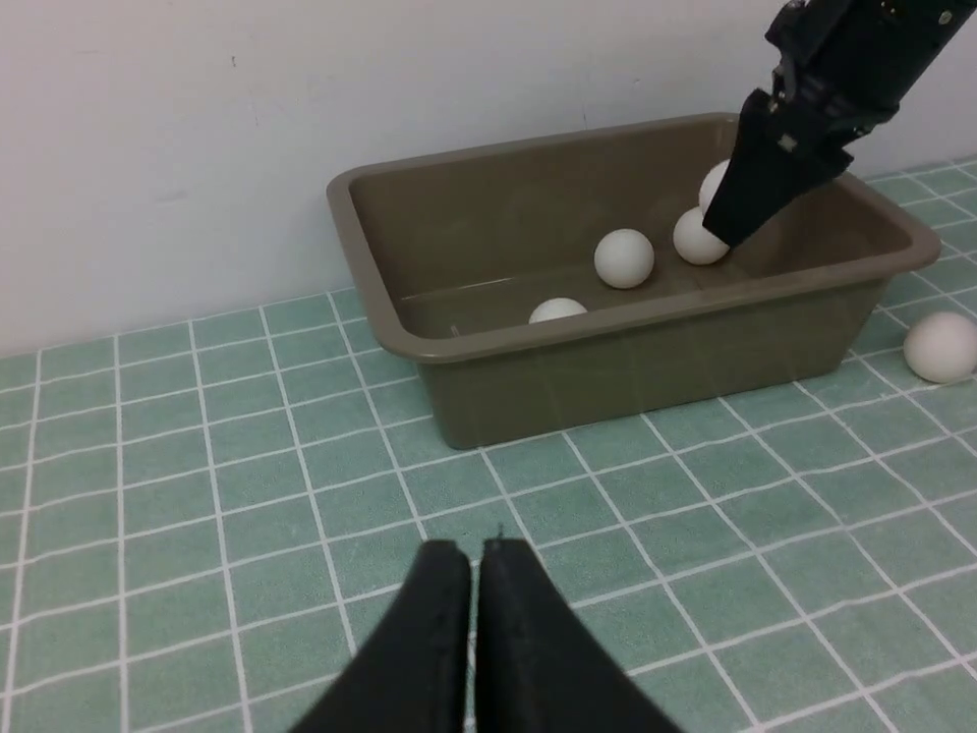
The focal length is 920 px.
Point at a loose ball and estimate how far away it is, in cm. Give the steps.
Pixel: (943, 347)
Endpoints: (942, 312), (942, 384)
Span in the image = 384 - 312 = 72 px
Physical span ≈ 4.1 cm
Distance = focal length × physical span / span in the image = 920 × 4.1 / 72 = 52.4 cm
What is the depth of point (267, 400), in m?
0.55
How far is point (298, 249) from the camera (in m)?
0.63
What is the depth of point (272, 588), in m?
0.43
